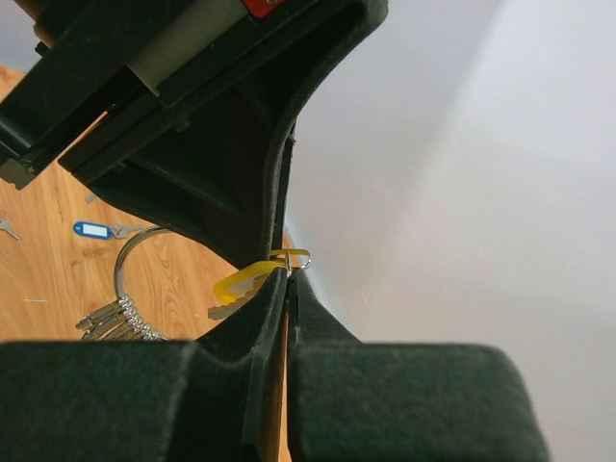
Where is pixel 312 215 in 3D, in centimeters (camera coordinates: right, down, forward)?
(1.6, -3.0, 84.3)

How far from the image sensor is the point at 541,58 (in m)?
0.585

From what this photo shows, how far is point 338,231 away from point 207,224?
66.2 centimetres

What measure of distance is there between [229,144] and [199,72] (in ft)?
0.121

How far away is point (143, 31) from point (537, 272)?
63.6 centimetres

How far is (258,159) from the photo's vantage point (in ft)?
0.386

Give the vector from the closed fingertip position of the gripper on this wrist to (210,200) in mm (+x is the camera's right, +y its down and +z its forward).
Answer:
(-26, -29, -22)

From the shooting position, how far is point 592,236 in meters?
0.527

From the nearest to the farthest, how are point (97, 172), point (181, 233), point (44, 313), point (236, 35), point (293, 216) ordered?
point (236, 35), point (97, 172), point (181, 233), point (44, 313), point (293, 216)

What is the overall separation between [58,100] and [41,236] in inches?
17.82

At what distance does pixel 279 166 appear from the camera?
122mm

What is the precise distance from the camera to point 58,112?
0.085 m

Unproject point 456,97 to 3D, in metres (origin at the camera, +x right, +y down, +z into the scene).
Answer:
(0.271, -0.234, 0.665)

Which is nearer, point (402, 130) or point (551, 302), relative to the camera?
point (551, 302)

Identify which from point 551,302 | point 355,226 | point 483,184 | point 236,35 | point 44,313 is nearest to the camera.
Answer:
point 236,35

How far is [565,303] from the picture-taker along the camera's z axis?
1.776 feet

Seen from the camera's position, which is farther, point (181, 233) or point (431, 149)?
point (431, 149)

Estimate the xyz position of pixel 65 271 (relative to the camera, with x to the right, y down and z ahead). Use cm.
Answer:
(-28.7, 5.2, 44.5)

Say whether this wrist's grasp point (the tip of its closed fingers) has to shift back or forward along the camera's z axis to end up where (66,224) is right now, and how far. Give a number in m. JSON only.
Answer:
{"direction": "forward", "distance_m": 0.332}

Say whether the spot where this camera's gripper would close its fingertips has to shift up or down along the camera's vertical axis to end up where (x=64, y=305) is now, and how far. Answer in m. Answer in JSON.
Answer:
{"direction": "down", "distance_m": 0.068}

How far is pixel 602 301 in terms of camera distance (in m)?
0.515

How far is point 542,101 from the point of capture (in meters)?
0.580

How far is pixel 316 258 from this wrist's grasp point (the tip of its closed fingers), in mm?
680

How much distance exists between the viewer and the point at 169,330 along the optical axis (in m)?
0.499

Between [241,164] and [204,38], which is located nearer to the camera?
[204,38]

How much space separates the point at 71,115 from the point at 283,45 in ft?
0.185

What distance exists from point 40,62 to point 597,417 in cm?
69.2
